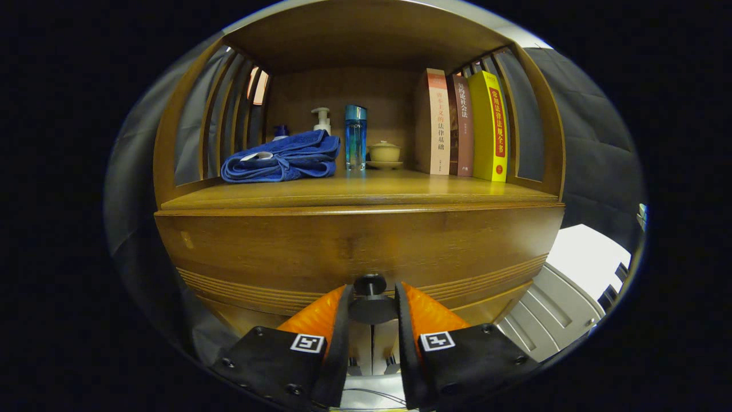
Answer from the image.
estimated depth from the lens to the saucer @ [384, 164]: 0.407 m
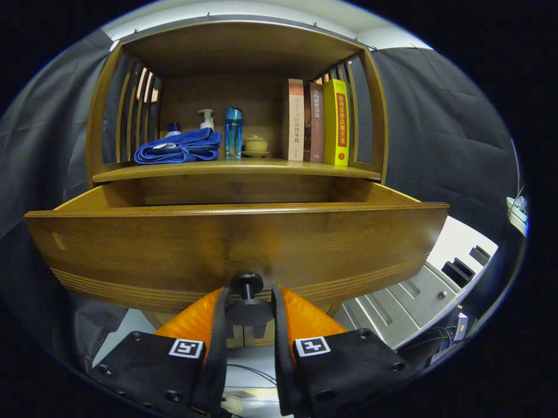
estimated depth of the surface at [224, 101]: 0.511 m
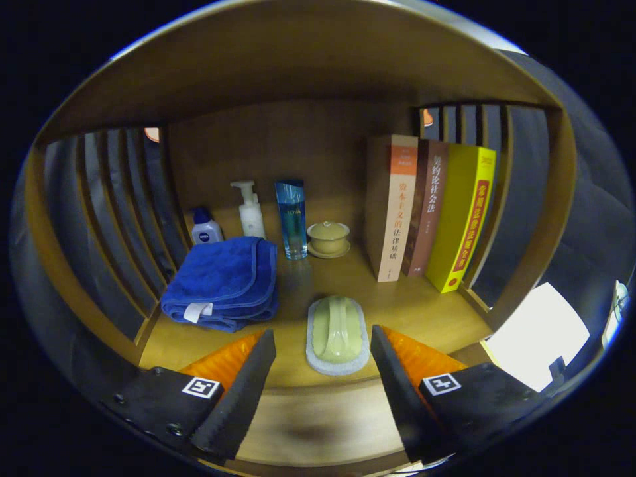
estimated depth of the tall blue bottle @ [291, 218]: 0.398 m
